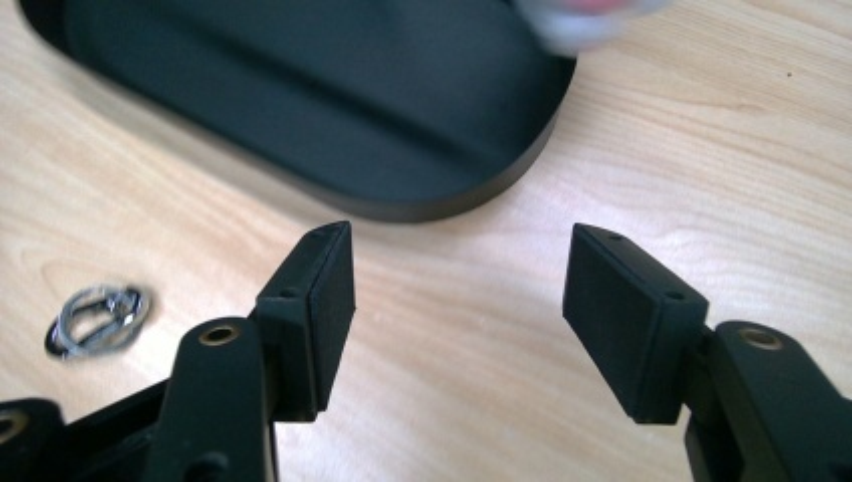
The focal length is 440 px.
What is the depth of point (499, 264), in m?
0.192
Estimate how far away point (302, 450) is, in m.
0.179
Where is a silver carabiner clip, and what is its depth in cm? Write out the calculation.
Position in the image: (107, 306)
Endpoints: (50, 326), (146, 314)
Apparent size = √((146 − 50)² + (326 − 314)²) = 97 px
True size ≈ 4.6 cm
Distance from the camera = focal length × true size ÷ apparent size = 440 × 4.6 ÷ 97 = 20.9 cm
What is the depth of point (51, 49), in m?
0.248
